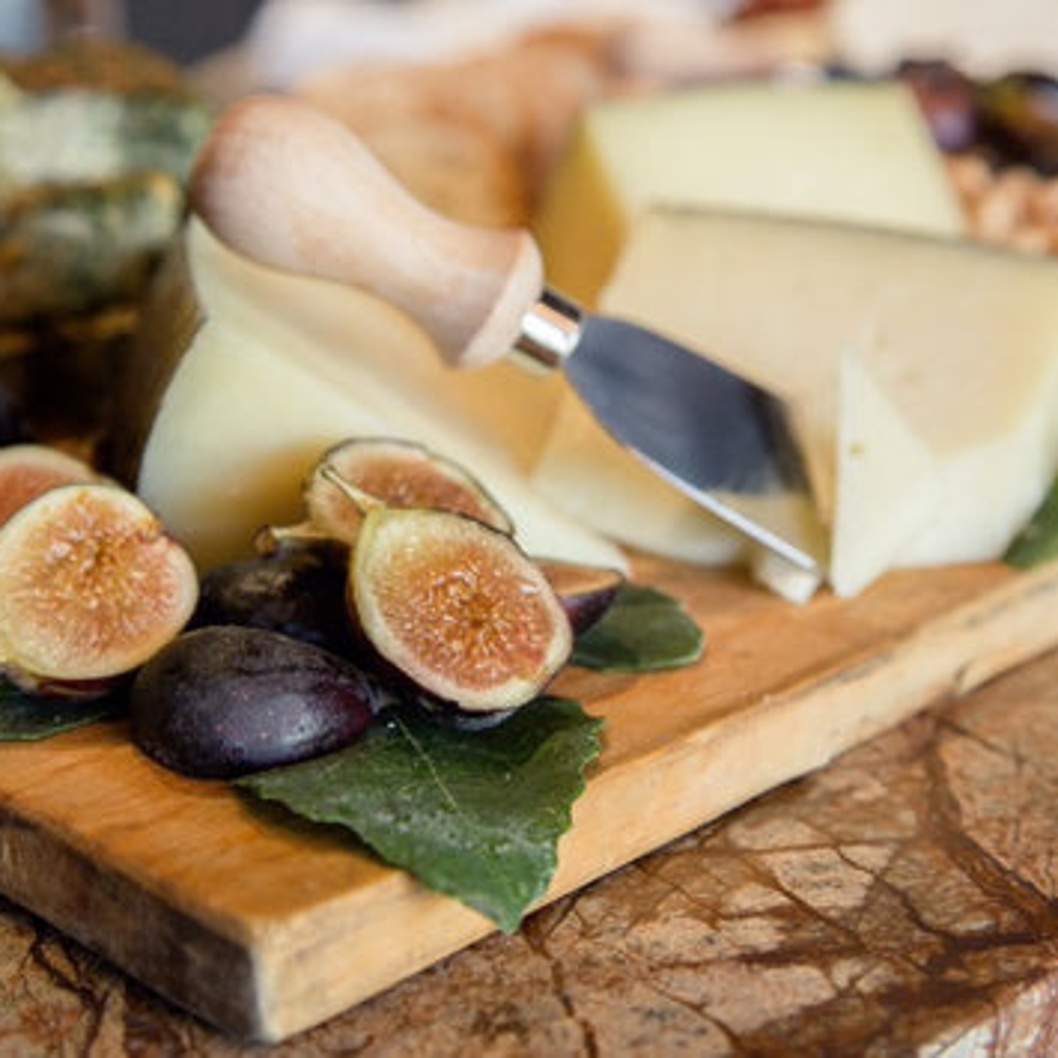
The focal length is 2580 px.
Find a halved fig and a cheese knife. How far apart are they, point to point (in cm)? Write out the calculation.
Halved fig: pixel (388, 487), depth: about 46.5 cm
Cheese knife: pixel (502, 311), depth: about 46.7 cm
Offset in the image plane: about 3.8 cm
Depth offset = 46.7 - 46.5 = 0.2 cm
Total distance = sqrt(offset in the image plane^2 + depth offset^2) = sqrt(3.8^2 + 0.2^2) = 3.8 cm
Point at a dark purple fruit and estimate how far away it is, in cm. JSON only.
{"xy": [245, 701], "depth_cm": 41.0}
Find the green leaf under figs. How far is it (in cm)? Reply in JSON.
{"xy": [454, 800], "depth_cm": 40.6}
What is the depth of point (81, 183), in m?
0.596
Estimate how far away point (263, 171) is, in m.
0.456
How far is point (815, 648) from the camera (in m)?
0.472
